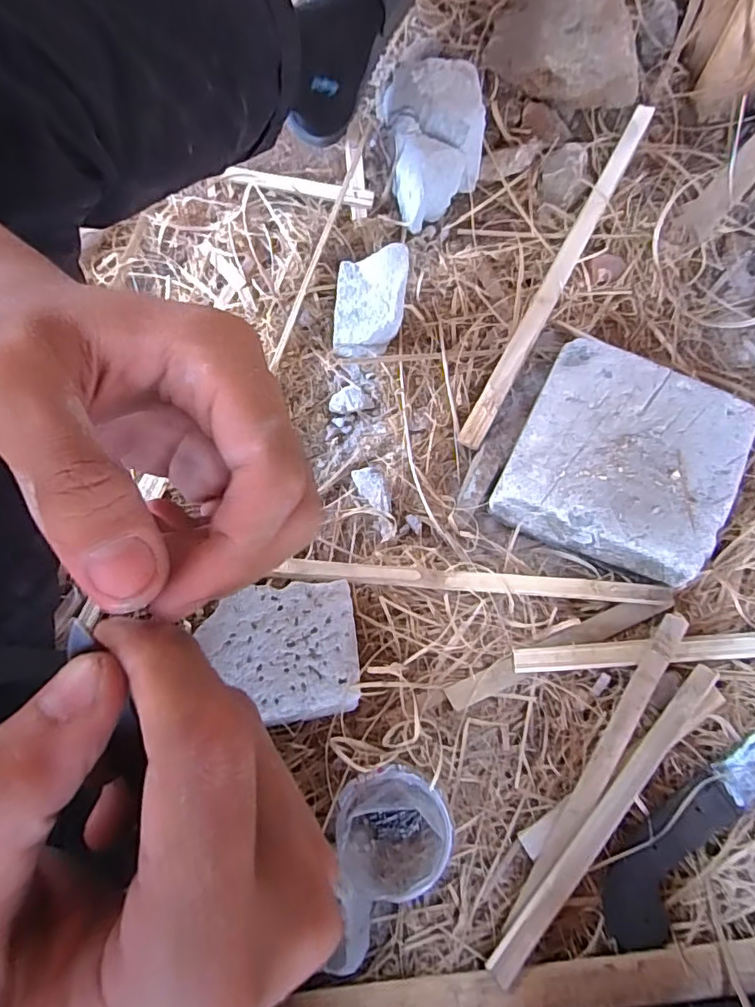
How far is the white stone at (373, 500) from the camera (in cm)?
58.0
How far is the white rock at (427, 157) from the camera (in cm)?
67.0
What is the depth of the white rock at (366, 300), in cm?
59.9
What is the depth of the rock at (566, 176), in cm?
67.8
